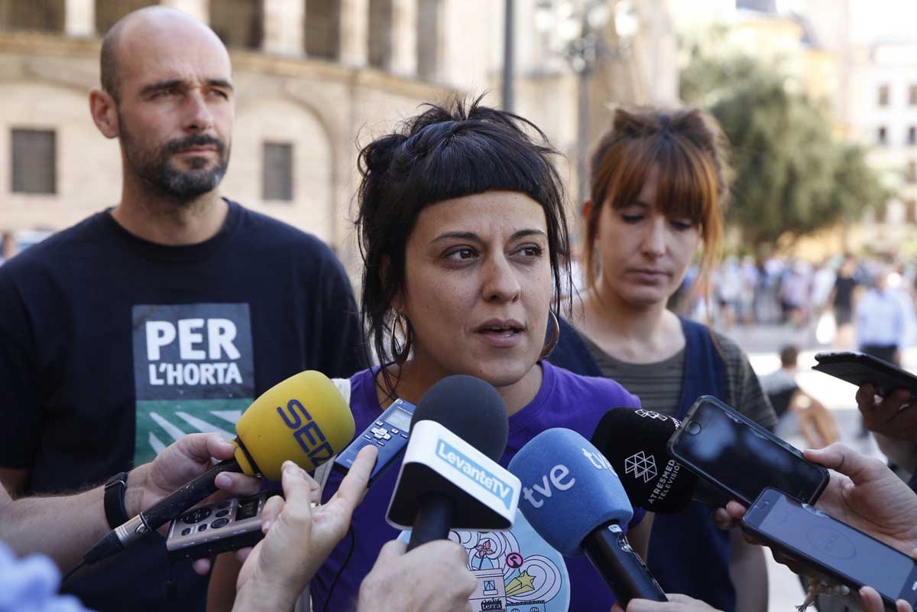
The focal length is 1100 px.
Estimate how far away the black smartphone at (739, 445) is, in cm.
203.7
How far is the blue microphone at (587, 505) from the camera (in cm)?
194.8
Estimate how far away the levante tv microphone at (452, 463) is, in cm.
158.3
